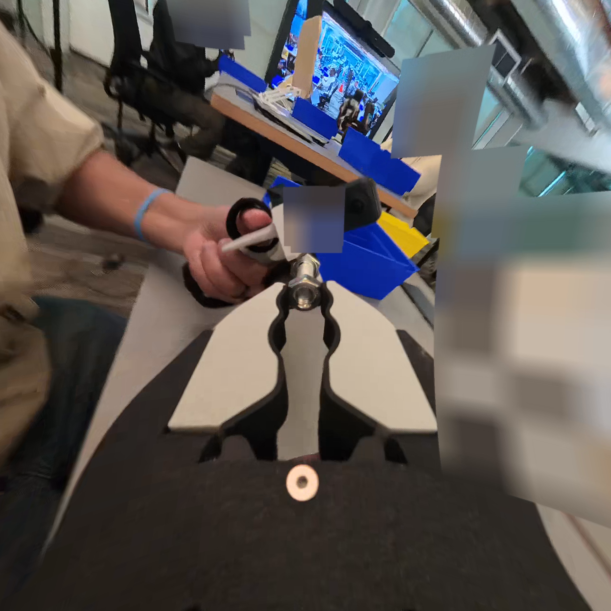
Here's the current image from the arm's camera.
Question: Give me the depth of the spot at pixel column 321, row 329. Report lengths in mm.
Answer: 395 mm.

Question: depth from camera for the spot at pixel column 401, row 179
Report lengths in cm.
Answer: 101.1 cm.

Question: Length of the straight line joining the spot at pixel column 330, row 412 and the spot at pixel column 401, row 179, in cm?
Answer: 113.9 cm.

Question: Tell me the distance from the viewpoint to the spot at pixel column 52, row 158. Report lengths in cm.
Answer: 28.3 cm.

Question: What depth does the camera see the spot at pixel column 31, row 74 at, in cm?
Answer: 25.0 cm.

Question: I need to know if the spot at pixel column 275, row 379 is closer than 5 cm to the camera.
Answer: No.

